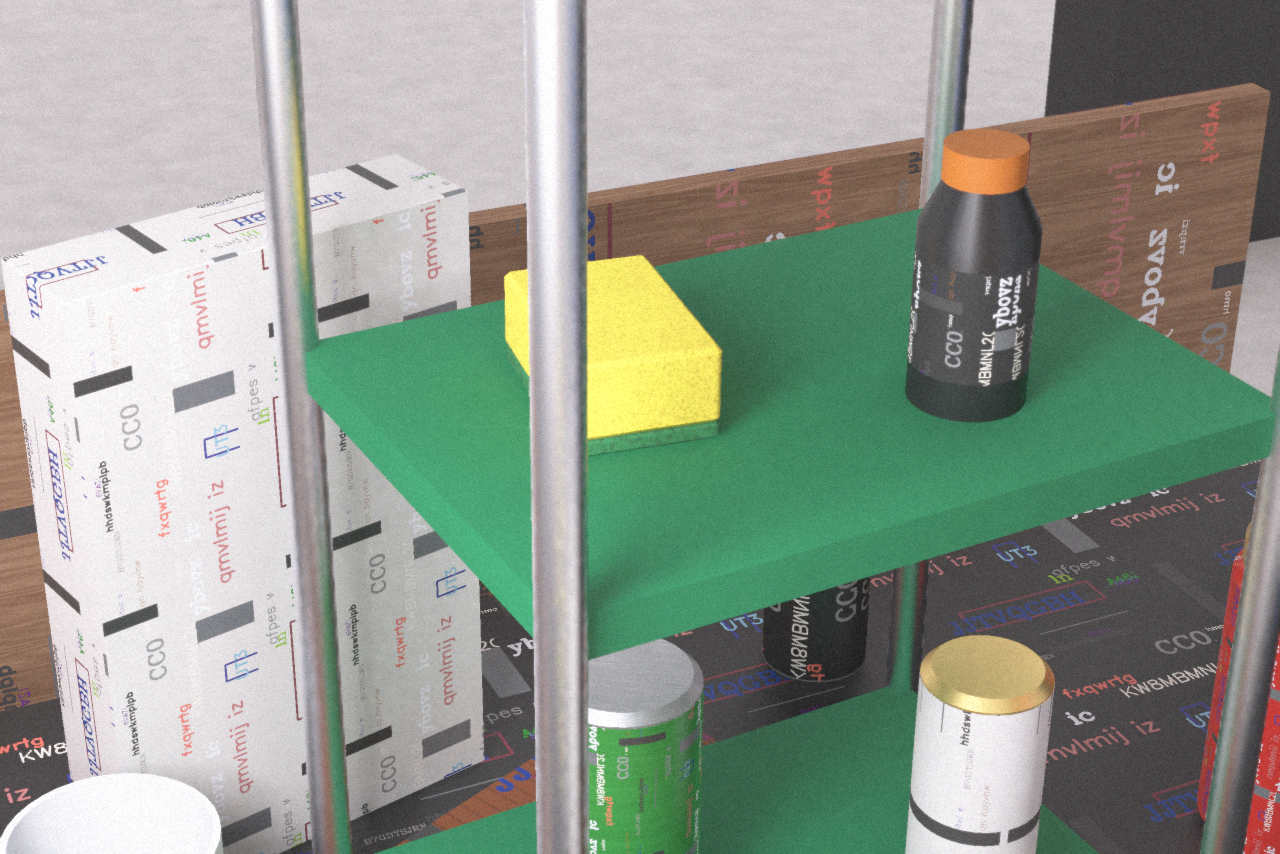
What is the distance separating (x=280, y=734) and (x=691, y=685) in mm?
206

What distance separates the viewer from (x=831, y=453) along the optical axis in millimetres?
802

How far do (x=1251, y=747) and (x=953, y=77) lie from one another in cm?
30.5

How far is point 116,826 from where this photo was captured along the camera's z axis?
3.114 feet

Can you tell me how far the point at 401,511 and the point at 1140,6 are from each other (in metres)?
2.61

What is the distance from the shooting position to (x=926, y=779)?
908 millimetres

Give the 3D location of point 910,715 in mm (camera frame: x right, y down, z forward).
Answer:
(131, 140, 1100)

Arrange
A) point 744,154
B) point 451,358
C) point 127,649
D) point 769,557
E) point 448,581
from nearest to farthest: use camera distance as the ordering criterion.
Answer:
point 769,557, point 451,358, point 127,649, point 448,581, point 744,154

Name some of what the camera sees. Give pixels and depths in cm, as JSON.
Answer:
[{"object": "box", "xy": [207, 504], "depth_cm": 93.0}]

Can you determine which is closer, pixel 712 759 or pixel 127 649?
pixel 127 649

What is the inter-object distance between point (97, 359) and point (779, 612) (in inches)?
15.94

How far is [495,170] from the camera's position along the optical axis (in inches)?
154.99

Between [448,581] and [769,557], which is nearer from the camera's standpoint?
[769,557]

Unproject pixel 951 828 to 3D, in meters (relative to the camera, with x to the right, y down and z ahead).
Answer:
(0.125, 0.161, 0.908)

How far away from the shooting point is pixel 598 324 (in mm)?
811

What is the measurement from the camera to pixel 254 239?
90.7 centimetres

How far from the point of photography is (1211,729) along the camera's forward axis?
1.03m

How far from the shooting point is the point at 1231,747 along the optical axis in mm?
897
